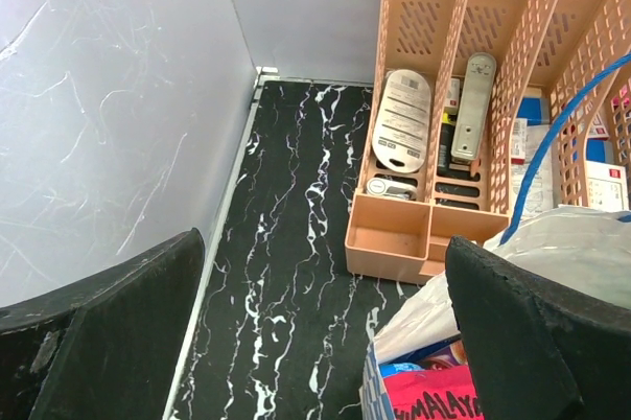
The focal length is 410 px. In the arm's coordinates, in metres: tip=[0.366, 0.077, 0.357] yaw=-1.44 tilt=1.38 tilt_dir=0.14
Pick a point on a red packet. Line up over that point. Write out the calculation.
Red packet: at (435, 403)
Going straight down, the gripper lands at: (340, 361)
Offset right in the picture ~ 0.070 m
Offset up in the picture ~ -0.046 m
Picture right, in the arm's axes = (cos(yaw), sin(yaw)) = (cos(-1.44), sin(-1.44)) = (0.130, -0.991)
Picture up, in the arm's axes = (-sin(yaw), cos(yaw)) = (0.991, 0.130)
Move = offset right * picture right + offset up * picture up = 0.070 * (0.130, -0.991) + (-0.046) * (0.991, 0.130) = (-0.036, -0.075) m
New position = tip + move = (0.366, 0.077) + (-0.036, -0.075) = (0.330, 0.002) m
Distance to move = sqrt((-0.036)**2 + (-0.075)**2) = 0.083 m
Already lined up (within 0.02 m)? 0.083 >= 0.02, so no
